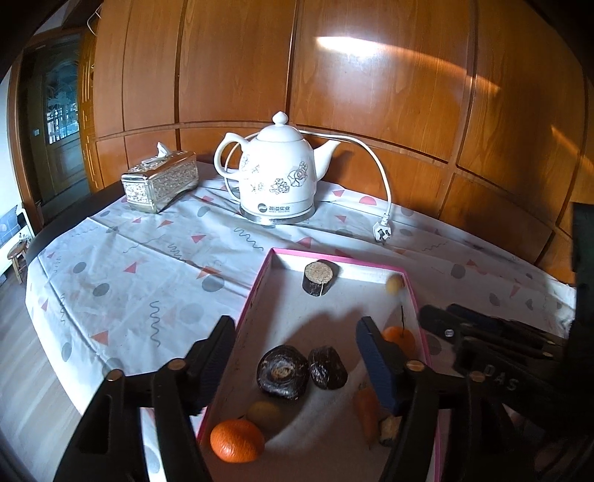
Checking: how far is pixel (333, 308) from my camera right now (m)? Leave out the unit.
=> 0.262
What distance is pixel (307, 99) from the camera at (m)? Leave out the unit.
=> 0.415
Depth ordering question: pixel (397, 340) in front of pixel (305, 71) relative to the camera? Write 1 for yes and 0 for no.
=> 1
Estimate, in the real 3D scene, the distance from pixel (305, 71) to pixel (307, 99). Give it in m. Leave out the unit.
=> 0.071
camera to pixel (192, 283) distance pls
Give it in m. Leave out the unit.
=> 0.278
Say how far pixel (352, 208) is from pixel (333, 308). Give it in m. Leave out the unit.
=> 0.279
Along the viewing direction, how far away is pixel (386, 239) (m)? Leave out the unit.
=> 0.402
